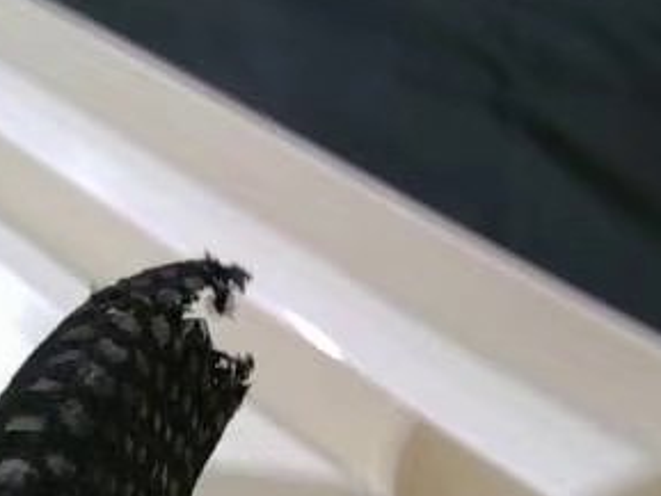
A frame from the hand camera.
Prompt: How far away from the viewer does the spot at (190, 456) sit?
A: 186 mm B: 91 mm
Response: B

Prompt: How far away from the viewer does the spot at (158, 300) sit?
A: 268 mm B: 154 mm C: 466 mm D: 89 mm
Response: D

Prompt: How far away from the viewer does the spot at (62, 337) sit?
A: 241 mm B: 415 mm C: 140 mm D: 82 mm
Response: D

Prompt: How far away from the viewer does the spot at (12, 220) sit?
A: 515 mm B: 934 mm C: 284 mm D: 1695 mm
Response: C

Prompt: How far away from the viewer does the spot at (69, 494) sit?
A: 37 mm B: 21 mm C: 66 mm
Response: C

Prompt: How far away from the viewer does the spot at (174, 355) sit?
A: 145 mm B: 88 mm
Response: B

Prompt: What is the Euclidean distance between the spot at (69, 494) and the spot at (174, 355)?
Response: 23 mm.

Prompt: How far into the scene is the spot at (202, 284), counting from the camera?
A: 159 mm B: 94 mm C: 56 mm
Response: B

